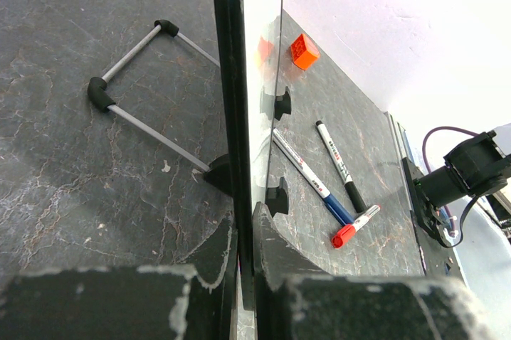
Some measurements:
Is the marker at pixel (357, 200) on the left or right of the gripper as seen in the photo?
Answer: right
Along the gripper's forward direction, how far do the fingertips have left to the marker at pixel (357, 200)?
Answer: 0.133 metres
